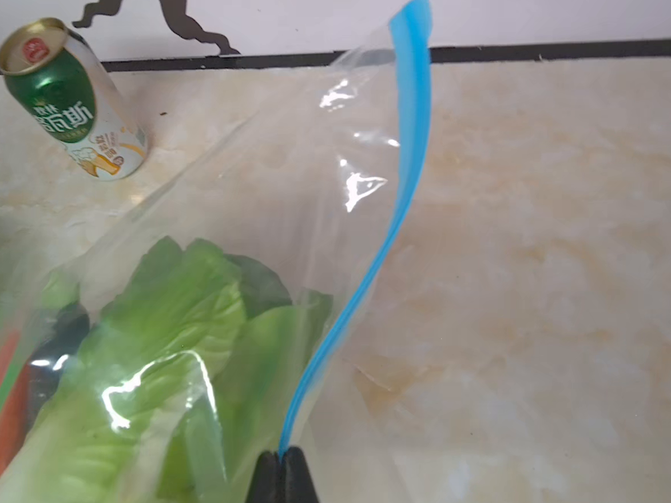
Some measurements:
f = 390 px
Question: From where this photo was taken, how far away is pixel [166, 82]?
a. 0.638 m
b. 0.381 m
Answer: b. 0.381 m

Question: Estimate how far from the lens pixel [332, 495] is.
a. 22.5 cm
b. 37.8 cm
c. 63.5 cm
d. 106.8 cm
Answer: a. 22.5 cm

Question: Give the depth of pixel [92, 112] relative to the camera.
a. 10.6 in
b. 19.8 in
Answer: a. 10.6 in

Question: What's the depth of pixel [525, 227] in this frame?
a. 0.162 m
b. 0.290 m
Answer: b. 0.290 m

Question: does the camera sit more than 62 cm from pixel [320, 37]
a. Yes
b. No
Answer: b. No

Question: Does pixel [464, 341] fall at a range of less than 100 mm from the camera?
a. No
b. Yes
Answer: a. No

